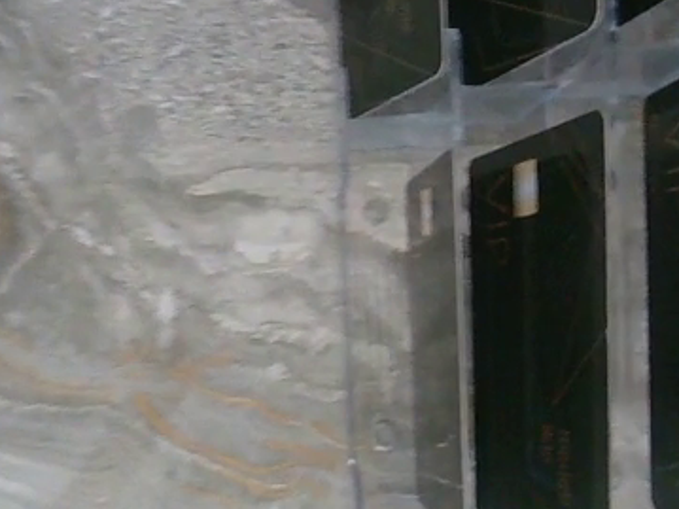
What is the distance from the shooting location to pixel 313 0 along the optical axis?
209mm

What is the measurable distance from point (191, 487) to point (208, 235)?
0.236ft

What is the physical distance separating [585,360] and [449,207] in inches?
3.19

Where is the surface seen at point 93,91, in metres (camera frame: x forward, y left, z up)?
(0.214, 0.069, 0.045)

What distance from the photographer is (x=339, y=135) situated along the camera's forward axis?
20.6 cm

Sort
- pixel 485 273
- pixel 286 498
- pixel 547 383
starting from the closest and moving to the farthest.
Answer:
pixel 547 383 → pixel 485 273 → pixel 286 498

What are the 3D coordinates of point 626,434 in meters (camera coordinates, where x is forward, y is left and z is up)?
(0.192, -0.076, -0.048)

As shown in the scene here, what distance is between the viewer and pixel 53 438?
0.21m

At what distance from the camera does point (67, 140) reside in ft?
0.70

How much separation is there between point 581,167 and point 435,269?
0.07 meters

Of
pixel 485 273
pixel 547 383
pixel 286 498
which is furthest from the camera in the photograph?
pixel 286 498

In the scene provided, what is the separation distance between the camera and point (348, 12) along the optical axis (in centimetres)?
20.3

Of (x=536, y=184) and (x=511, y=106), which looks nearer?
(x=536, y=184)

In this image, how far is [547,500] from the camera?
0.14 metres

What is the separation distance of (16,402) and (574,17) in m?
0.18

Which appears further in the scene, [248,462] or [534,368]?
[248,462]

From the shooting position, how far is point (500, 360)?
159mm

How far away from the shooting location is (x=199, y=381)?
207 millimetres

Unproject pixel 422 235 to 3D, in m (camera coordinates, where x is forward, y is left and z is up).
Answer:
(0.203, -0.023, 0.005)

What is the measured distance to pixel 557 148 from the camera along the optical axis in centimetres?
14.3

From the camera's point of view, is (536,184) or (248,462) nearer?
(536,184)

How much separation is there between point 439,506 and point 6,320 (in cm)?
13.5

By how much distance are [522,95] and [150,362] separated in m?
0.12
